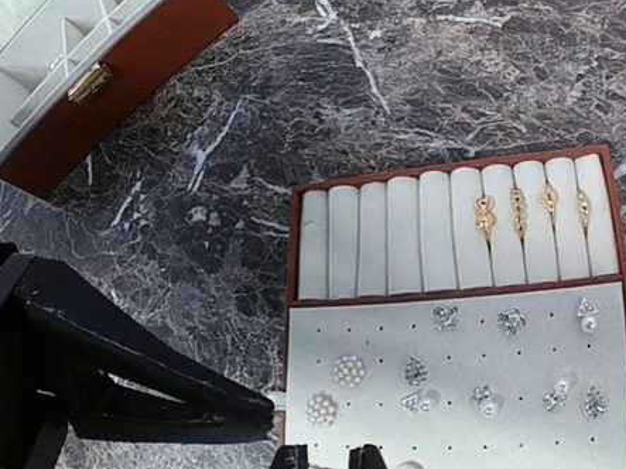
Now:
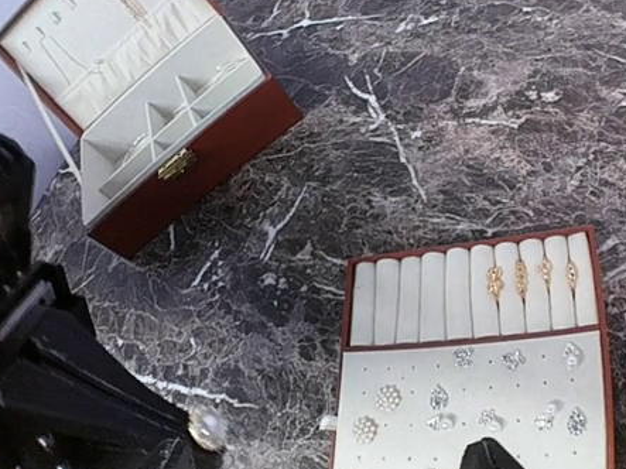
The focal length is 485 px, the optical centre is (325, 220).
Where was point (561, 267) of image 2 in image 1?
[569, 198]
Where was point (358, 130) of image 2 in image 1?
[304, 31]
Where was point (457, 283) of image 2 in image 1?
[434, 217]
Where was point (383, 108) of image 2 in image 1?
[334, 5]
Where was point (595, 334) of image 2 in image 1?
[616, 286]
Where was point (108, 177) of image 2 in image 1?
[19, 105]
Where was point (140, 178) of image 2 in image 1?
[49, 102]
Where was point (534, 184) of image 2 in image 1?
[526, 93]
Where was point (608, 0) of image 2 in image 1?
out of view
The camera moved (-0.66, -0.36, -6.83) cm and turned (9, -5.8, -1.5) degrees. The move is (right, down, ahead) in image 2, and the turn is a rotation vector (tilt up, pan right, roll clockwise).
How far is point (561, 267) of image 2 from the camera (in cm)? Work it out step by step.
Same point in image 1: (569, 198)
Lens distortion: too large to triangulate
Depth by eye ≈ 24.9 cm
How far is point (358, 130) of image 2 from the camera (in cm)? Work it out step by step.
Same point in image 1: (304, 31)
Lens distortion: too large to triangulate
Depth by eye ≈ 40.3 cm
